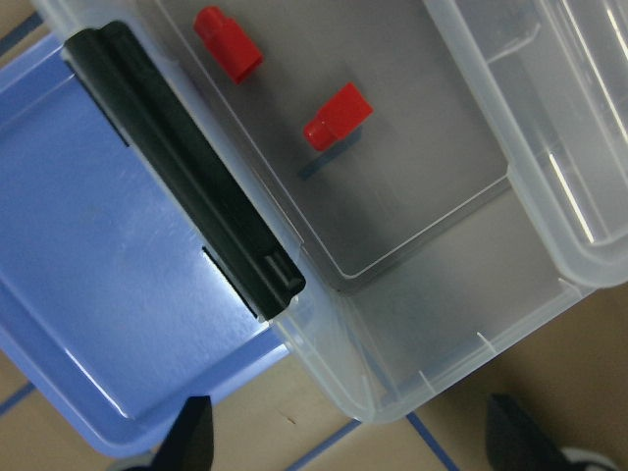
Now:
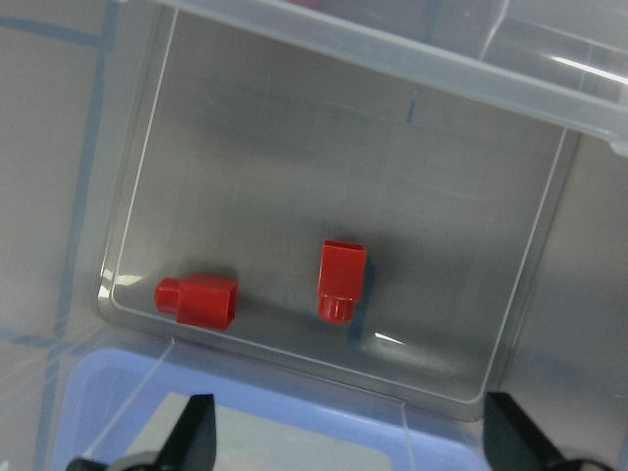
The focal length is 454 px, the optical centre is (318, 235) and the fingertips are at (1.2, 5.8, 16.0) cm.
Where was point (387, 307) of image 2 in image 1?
[345, 169]
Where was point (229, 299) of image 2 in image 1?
[251, 63]
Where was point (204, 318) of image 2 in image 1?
[227, 57]
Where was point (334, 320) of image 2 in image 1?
[312, 140]
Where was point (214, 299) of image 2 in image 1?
[244, 51]
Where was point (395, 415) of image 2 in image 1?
[292, 247]
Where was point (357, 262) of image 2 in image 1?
[361, 112]
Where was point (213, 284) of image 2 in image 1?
[247, 43]
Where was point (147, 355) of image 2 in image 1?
[158, 51]
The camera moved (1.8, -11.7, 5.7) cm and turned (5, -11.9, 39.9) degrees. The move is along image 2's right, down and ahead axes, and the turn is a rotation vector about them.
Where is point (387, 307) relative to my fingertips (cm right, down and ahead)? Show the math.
Same point in image 1: (345, 169)
Lens distortion: small
With the camera's turn undone = (345, 169) rotated by (-5, 11.9, -39.9) degrees = (397, 171)
Parallax in y = 171 - 307 = -136 px
Pixels from centre = 171 - 235 = -64 px
Depth = (focal length * move down - pixels from centre * move ahead) / parallax = (454 * (-11.7) - (-64) * 5.7) / (-136) = (-5311.8 - (-364.8)) / (-136) = -4947 / (-136) = 36.4 cm
Right of the camera = (x - centre x) * depth / focal length = (387 - 318) * 36.4 / 454 = 5.5 cm
Down from the camera = (y - centre y) * depth / focal length = (307 - 235) * 36.4 / 454 = 5.8 cm
From the fingertips = (right, down, depth) - fingertips = (5.5, 5.8, 36.4) - (1.2, 5.8, 16.0) = (4.3, 0.0, 20.4) cm
Would closing now pinch that exact spot? no
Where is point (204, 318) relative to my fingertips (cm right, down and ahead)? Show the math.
Same point in image 1: (227, 57)
Lens distortion: small
With the camera's turn undone = (227, 57) rotated by (-5, 11.9, -39.9) degrees = (243, 167)
Parallax in y = 167 - 318 = -151 px
Pixels from centre = 167 - 235 = -68 px
Depth = (focal length * move down - pixels from centre * move ahead) / parallax = (454 * (-11.7) - (-68) * 5.7) / (-151) = (-5311.8 - (-387.6)) / (-151) = -4924.2 / (-151) = 32.6 cm
Right of the camera = (x - centre x) * depth / focal length = (204 - 318) * 32.6 / 454 = -8.2 cm
Down from the camera = (y - centre y) * depth / focal length = (318 - 235) * 32.6 / 454 = 6.0 cm
From the fingertips = (right, down, depth) - fingertips = (-8.2, 6.0, 32.6) - (1.2, 5.8, 16.0) = (-9.4, 0.2, 16.6) cm
Would closing now pinch that exact spot? no
